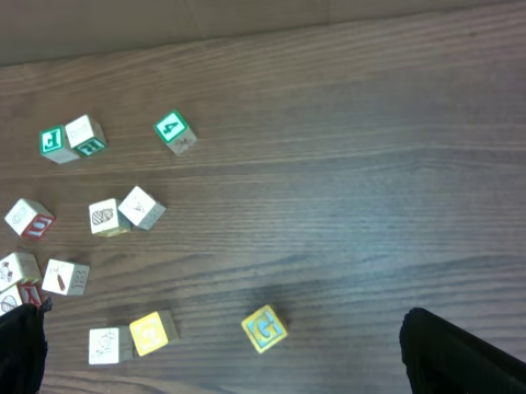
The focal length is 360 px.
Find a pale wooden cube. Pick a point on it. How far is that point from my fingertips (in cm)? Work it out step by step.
Where the fingertips would meet: pixel (230, 325), depth ≈ 9.5 cm
Pale wooden cube: pixel (143, 211), depth ≈ 35.0 cm
Ahead = object depth − fingertip depth = 35.0 − 9.5 = 25.5 cm
Right of the fingertips ≈ -8.7 cm
Down from the fingertips ≈ -1.9 cm
Straight-line distance = √(ahead² + right² + down²) = √(25.5² + (-8.7)² + (-1.9)²) = 27.0 cm
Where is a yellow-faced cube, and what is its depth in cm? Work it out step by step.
Location: (264, 328)
Opposite edges: (253, 313), (274, 344)
Size in pixels = √((274 − 253)² + (344 − 313)²) = 37 px
Real size ≈ 3.0 cm
Distance from the camera = focal length × real size / size in pixels = 360 × 3.0 / 37 = 29.2 cm
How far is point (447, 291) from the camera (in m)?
0.301
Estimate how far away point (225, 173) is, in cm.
37.5
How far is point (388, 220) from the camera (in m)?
0.327
